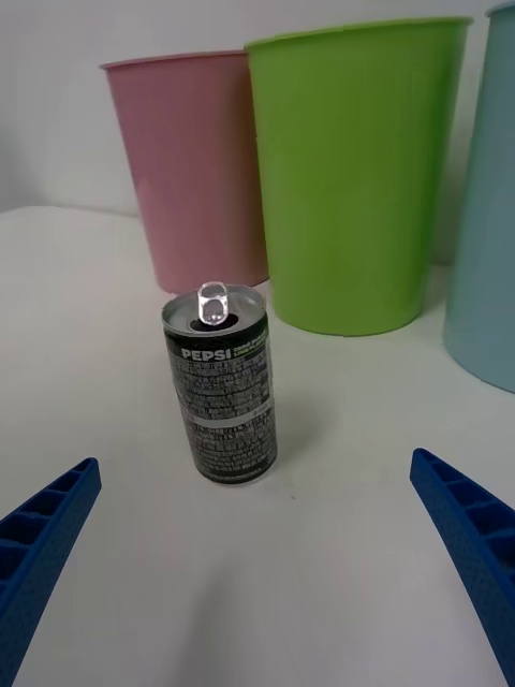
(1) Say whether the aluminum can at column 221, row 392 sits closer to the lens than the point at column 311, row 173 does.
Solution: yes
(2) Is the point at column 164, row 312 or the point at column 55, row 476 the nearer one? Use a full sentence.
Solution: Between the point at column 164, row 312 and the point at column 55, row 476, the one that comes first in depth is the point at column 164, row 312.
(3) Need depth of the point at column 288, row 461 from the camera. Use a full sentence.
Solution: The picture puts the point at column 288, row 461 at a depth of 0.256 m.
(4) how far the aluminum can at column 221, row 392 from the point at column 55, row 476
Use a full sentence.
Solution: Going straight from the aluminum can at column 221, row 392 to the point at column 55, row 476 covers 0.135 m.
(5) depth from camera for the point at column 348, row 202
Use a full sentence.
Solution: The scene depth at the point at column 348, row 202 is 0.305 m.
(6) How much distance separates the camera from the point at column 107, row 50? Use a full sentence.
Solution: The point at column 107, row 50 is at a depth of 0.609 m.
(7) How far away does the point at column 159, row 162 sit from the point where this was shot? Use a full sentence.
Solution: The depth of the point at column 159, row 162 is 0.387 m.
